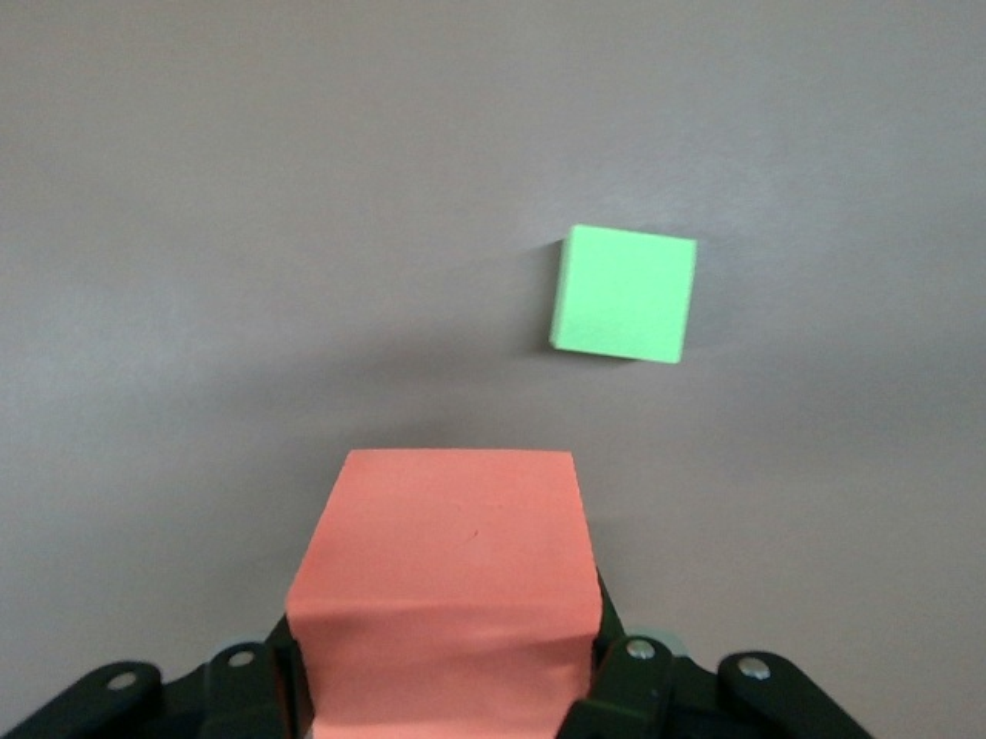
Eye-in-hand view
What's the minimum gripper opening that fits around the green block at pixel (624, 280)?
6.2cm

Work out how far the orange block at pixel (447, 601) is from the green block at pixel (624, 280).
20.7cm

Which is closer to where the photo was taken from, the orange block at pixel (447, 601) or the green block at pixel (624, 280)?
the orange block

